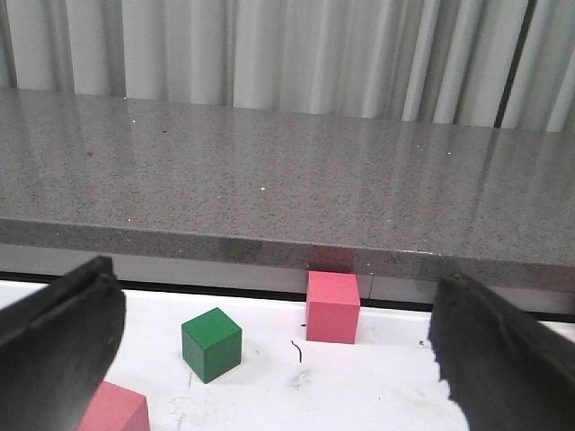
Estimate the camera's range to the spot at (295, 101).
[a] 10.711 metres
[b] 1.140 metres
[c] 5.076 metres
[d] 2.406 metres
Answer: [b]
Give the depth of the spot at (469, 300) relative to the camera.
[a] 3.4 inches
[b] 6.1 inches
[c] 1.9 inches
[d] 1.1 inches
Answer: [a]
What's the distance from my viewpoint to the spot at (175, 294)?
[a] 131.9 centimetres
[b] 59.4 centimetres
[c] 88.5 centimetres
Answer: [b]
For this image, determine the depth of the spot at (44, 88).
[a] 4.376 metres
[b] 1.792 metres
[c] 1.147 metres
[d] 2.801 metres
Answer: [c]
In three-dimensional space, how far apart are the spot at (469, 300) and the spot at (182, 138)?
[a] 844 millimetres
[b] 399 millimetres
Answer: [a]
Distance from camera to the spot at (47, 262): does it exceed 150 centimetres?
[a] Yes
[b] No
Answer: [b]
